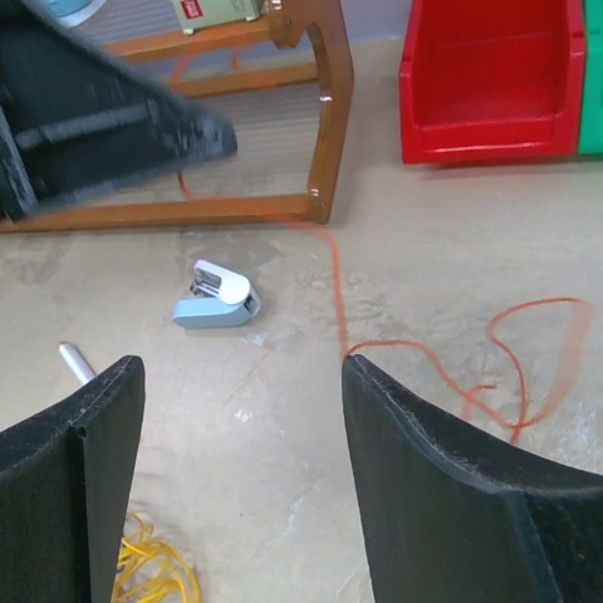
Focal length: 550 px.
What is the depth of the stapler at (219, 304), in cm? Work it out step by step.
Actual size ~ 4.6 cm
Edges: (210, 327), (232, 272)
Apparent size = sqrt((232 - 210)**2 + (327 - 272)**2) = 59 px
Distance from the camera = focal length * actual size / apparent size = 550 * 4.6 / 59 = 42.9 cm
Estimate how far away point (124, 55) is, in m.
0.39
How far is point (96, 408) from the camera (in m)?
0.10
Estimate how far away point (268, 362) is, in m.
0.41
